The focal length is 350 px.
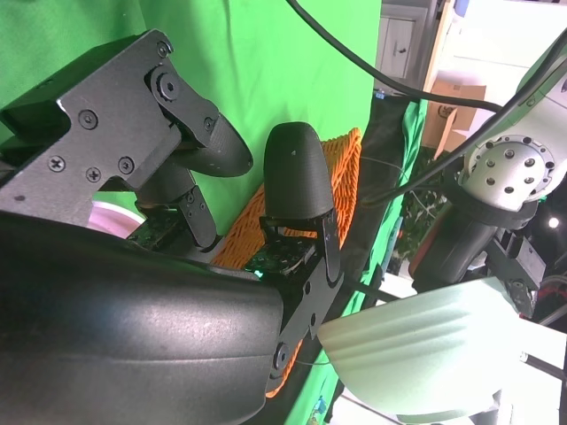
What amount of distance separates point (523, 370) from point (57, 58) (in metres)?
2.154

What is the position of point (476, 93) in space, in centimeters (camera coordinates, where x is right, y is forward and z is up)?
(125.0, 226.1, 78.5)

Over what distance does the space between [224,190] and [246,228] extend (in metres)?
0.056

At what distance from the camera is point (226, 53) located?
264 millimetres

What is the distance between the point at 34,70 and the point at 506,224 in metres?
0.315

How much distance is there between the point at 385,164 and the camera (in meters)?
1.164

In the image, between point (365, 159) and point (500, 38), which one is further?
point (500, 38)

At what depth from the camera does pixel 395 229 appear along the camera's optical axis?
5.759 ft

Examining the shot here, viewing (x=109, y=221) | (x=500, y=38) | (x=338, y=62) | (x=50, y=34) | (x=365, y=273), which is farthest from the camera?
(x=500, y=38)

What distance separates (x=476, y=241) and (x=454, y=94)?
2.360m

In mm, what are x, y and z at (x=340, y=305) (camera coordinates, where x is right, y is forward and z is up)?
(143, 923, -250)

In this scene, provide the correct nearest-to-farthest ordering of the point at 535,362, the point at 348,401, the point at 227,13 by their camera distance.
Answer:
the point at 227,13 < the point at 535,362 < the point at 348,401

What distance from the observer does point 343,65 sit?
54.1cm

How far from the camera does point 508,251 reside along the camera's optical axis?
29.5 centimetres

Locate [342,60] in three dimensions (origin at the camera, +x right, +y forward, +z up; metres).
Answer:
(0.086, 0.534, 0.235)

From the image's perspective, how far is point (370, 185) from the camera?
1128 millimetres

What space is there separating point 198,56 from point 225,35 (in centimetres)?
3.6

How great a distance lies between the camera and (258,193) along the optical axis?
402 millimetres

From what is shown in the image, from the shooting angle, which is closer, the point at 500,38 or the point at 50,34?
the point at 50,34

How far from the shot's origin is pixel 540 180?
0.242 metres

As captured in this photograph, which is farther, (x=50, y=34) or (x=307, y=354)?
(x=307, y=354)

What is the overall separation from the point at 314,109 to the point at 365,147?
0.768m

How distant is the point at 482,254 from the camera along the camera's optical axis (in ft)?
0.972
